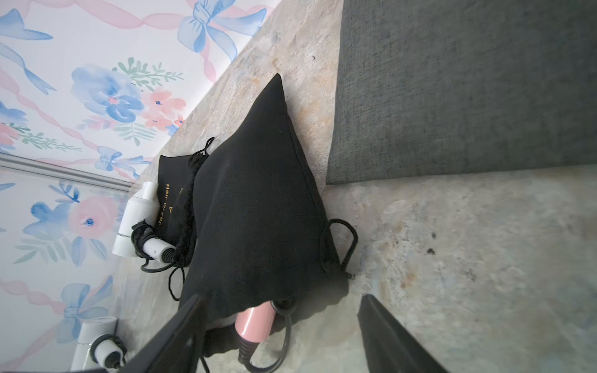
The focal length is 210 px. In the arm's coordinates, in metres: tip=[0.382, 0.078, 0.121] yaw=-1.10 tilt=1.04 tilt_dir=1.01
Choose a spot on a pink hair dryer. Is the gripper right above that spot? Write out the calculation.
Pink hair dryer: at (255, 323)
Spot straight below the gripper: (376, 292)
Gap right in the picture ≈ -0.095 m
Gap up in the picture ≈ -0.026 m
Picture right, in the arm's axes = (cos(yaw), sin(yaw)) = (cos(-1.10), sin(-1.10)) = (0.454, -0.891)
Picture up, in the arm's axes = (-sin(yaw), cos(yaw)) = (0.891, 0.454)
Move = gap right × picture right + gap up × picture up = -0.095 × (0.454, -0.891) + (-0.026) × (0.891, 0.454) = (-0.066, 0.073) m
Target = tip + move = (0.382, 0.078) + (-0.066, 0.073) = (0.316, 0.151) m
Distance to move = √((-0.066)² + 0.073²) = 0.098 m
Lined up (within 0.02 m)? 0.098 ≥ 0.02, so no
